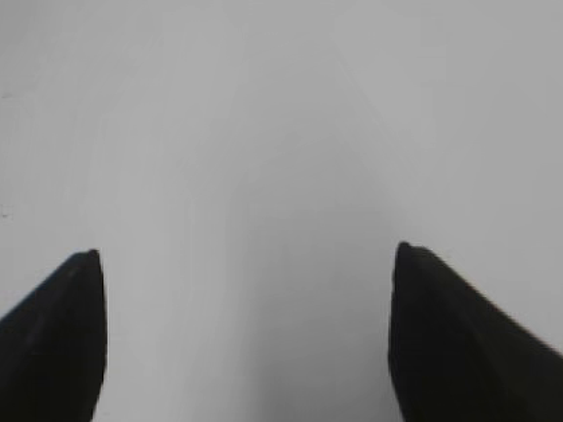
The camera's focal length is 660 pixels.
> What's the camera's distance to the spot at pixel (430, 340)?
About 4.0 in
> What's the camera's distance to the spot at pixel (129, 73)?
About 17.2 in
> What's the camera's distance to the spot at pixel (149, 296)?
About 13.8 in
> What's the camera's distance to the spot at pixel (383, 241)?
About 14.2 in
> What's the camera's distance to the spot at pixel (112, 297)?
About 13.9 in
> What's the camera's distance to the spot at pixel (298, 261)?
About 14.0 in
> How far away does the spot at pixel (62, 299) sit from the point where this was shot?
About 3.9 in
